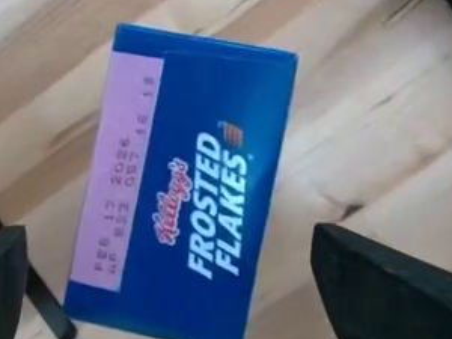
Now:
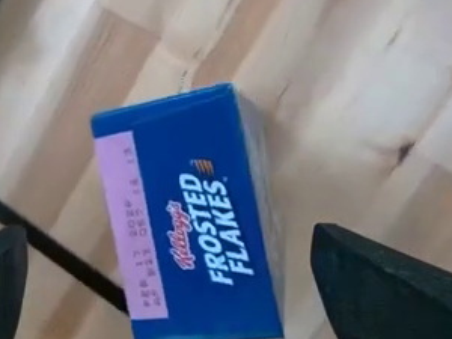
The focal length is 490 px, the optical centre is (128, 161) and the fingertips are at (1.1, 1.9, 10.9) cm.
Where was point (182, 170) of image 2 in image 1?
[205, 129]
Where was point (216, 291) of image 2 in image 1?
[187, 280]
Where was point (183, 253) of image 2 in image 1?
[167, 223]
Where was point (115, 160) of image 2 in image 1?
[129, 86]
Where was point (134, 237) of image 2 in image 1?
[116, 184]
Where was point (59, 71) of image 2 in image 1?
out of view
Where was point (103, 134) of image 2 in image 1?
[125, 50]
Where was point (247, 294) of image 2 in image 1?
[222, 295]
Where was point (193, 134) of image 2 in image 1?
[235, 93]
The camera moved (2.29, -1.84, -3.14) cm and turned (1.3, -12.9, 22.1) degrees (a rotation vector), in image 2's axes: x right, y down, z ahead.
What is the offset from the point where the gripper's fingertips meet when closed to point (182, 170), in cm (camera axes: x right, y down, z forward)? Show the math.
Match in image 1: (205, 129)
Lens distortion: small
Without the rotation = (205, 129) rotated by (-1.3, 12.9, -22.1) degrees = (304, 88)
Parallax in x = 304 - 182 = 122 px
Pixels from centre = 304 - 128 = 176 px
Depth = (focal length * move right - pixels from centre * move ahead) / parallax = (490 * 2.29 - 176 * (-3.14)) / 122 = (1122.1 - (-552.64)) / 122 = 1674.74 / 122 = 13.7 cm
Right of the camera = (x - centre x) * depth / focal length = (182 - 128) * 13.7 / 490 = 1.5 cm
Down from the camera = (y - centre y) * depth / focal length = (170 - 161) * 13.7 / 490 = 0.3 cm
Offset = (right, down, depth) - fingertips = (1.5, 0.3, 13.7) - (1.1, 1.9, 10.9) = (0.4, -1.6, 2.8) cm
Between the fingers? no
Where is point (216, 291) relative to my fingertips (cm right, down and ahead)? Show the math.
Match in image 1: (187, 280)
Lens distortion: small
Without the rotation = (187, 280) rotated by (-1.3, 12.9, -22.1) degrees = (349, 244)
Parallax in x = 349 - 216 = 133 px
Pixels from centre = 349 - 128 = 221 px
Depth = (focal length * move right - pixels from centre * move ahead) / parallax = (490 * 2.29 - 221 * (-3.14)) / 133 = (1122.1 - (-693.94)) / 133 = 1816.04 / 133 = 13.7 cm
Right of the camera = (x - centre x) * depth / focal length = (216 - 128) * 13.7 / 490 = 2.5 cm
Down from the camera = (y - centre y) * depth / focal length = (291 - 161) * 13.7 / 490 = 3.6 cm
Offset = (right, down, depth) - fingertips = (2.5, 3.6, 13.7) - (1.1, 1.9, 10.9) = (1.4, 1.7, 2.8) cm
Between the fingers? no
